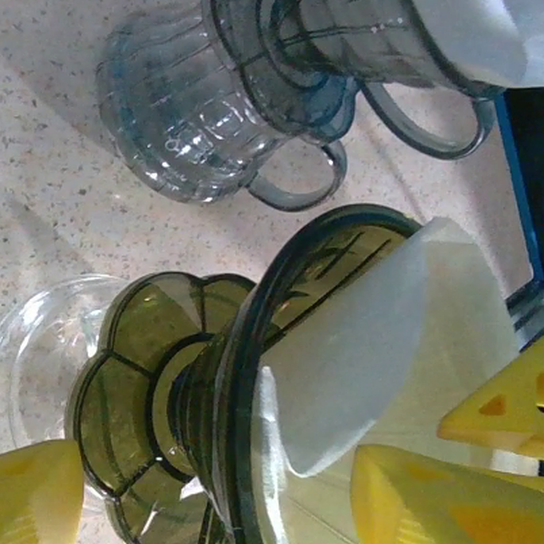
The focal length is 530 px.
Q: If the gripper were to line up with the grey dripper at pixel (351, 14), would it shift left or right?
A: Right, judging by the image.
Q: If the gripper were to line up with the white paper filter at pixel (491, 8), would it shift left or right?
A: Right, judging by the image.
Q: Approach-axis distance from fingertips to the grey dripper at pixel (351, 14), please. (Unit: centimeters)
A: Roughly 12.4 cm ahead of the tips.
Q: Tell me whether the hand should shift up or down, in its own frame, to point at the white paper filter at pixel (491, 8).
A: Shift up.
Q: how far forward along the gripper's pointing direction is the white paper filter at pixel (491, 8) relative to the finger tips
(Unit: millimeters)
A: That'd be 95 mm.
